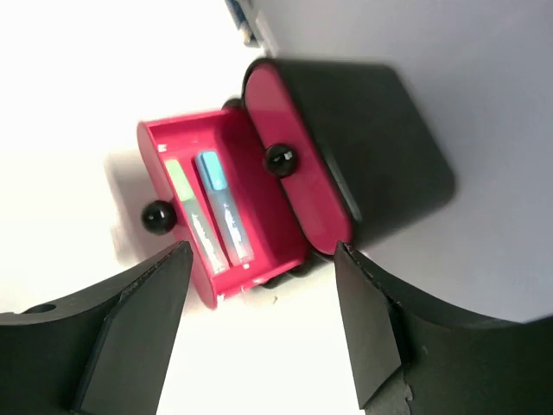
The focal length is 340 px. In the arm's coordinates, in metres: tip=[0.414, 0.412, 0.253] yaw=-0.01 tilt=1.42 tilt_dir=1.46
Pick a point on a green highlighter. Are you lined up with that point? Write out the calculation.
Green highlighter: at (208, 242)
Going straight down, the gripper lands at: (143, 327)
Offset right in the picture ≈ 0.025 m
Offset up in the picture ≈ 0.063 m
Picture right, in the arm's axes = (cos(yaw), sin(yaw)) = (cos(-0.01), sin(-0.01)) = (1.000, -0.010)
Picture up, in the arm's axes = (-sin(yaw), cos(yaw)) = (0.010, 1.000)
Move = offset right * picture right + offset up * picture up = 0.025 * (1.000, -0.010) + 0.063 * (0.010, 1.000) = (0.026, 0.063) m
Target = tip + move = (0.414, 0.412) + (0.026, 0.063) = (0.440, 0.475) m
Length of the move = sqrt(0.026^2 + 0.063^2) = 0.068 m
Lined up (within 0.02 m)? 0.068 >= 0.02, so no
